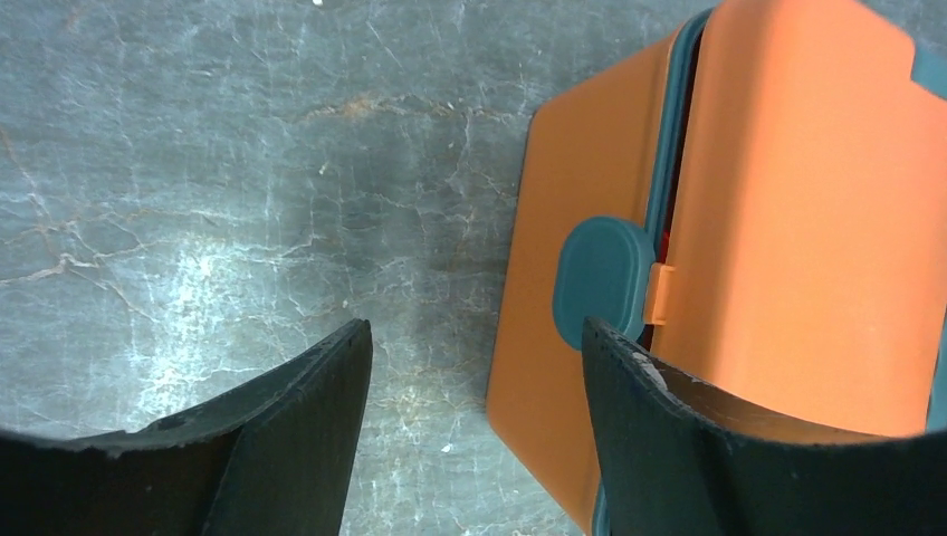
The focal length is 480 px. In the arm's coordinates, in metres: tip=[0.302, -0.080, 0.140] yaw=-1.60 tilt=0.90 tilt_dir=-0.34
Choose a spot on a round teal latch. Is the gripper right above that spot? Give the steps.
Round teal latch: pixel (606, 257)
Where the gripper would land: (394, 294)
Gap right in the image ≈ 0.049 m
Gap up in the image ≈ 0.021 m
Image right, in the arm's axes = (cos(yaw), sin(yaw)) = (cos(-1.60), sin(-1.60)) = (-0.029, -1.000)
Image up, in the arm's axes = (-sin(yaw), cos(yaw)) = (1.000, -0.029)
Move = gap right * image right + gap up * image up = 0.049 * (-0.029, -1.000) + 0.021 * (1.000, -0.029) = (0.020, -0.050) m
Goal = tip + move = (0.302, -0.080) + (0.020, -0.050) = (0.322, -0.130) m
Length of the move = sqrt(0.020^2 + (-0.050)^2) = 0.054 m
Lined up (within 0.02 m)? 0.054 >= 0.02, so no
